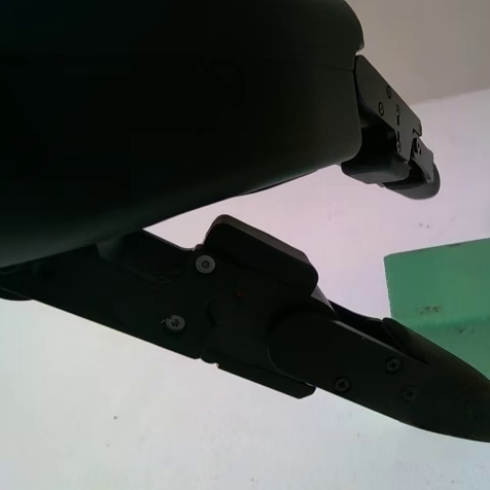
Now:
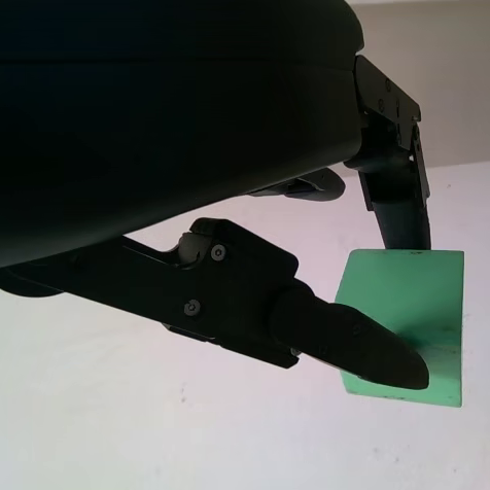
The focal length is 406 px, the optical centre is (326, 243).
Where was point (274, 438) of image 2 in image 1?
[364, 301]
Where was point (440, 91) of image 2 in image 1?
out of view
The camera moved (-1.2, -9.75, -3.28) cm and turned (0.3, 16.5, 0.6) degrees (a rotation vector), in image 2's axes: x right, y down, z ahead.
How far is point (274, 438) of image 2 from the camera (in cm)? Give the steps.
Same point in image 1: (364, 301)
Lens distortion: small
With the camera's turn undone = (364, 301) rotated by (-0.3, -16.5, -0.6) degrees = (247, 304)
Parallax in y = 304 - 438 = -134 px
Pixels from centre = 304 - 243 = 61 px
Depth = (focal length · move down - pixels from centre · move ahead) / parallax = (406 · (-9.75) - 61 · (-3.28)) / (-134) = (-3958.5 - (-200.08)) / (-134) = -3758.42 / (-134) = 28.0 cm
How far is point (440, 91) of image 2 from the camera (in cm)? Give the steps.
Same point in image 1: out of view, so can't triangulate
Depth ≈ 54.5 cm
